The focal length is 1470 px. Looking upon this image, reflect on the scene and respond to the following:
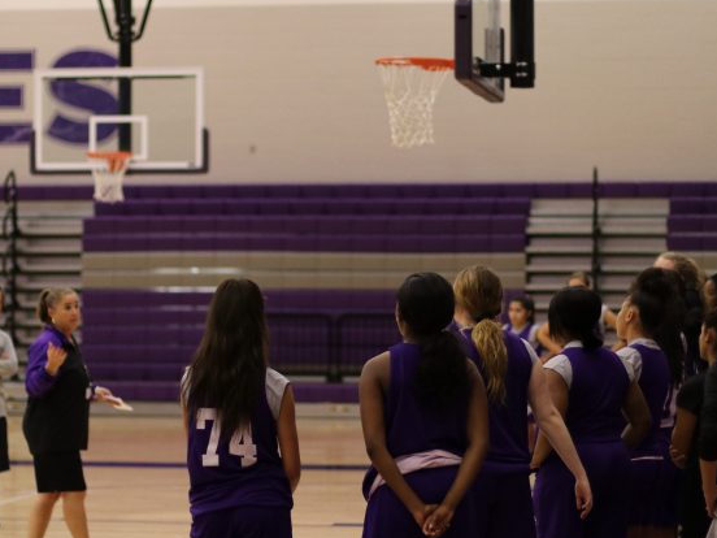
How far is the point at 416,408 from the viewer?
15.9 ft

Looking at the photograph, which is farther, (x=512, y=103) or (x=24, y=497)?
(x=512, y=103)

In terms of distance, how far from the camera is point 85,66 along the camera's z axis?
20301 millimetres

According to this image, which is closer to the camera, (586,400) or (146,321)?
(586,400)

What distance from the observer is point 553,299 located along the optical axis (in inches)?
227

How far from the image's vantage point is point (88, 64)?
2011 cm

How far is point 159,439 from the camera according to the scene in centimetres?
1582

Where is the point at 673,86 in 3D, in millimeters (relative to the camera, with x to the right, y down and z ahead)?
(4093, -2372, 19133)

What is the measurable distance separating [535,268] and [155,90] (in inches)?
235

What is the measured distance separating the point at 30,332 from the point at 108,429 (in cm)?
330

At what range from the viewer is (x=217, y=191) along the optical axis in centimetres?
1984

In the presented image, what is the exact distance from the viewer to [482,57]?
962 centimetres

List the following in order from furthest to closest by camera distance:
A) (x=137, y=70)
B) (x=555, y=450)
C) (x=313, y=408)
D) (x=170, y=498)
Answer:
(x=313, y=408)
(x=137, y=70)
(x=170, y=498)
(x=555, y=450)

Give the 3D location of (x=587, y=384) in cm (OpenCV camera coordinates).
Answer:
(87, 44, 563)

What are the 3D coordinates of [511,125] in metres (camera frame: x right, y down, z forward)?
(2.02, -1.90, 19.48)

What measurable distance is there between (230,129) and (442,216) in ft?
10.6

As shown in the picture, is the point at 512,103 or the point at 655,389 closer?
the point at 655,389

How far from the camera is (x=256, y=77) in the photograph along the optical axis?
65.0 ft

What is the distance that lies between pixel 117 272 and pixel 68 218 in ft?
4.03

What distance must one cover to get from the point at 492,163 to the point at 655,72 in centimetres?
241

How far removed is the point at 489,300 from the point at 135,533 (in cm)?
503

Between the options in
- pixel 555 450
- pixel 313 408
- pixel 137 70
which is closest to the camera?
pixel 555 450

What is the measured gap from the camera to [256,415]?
5036mm
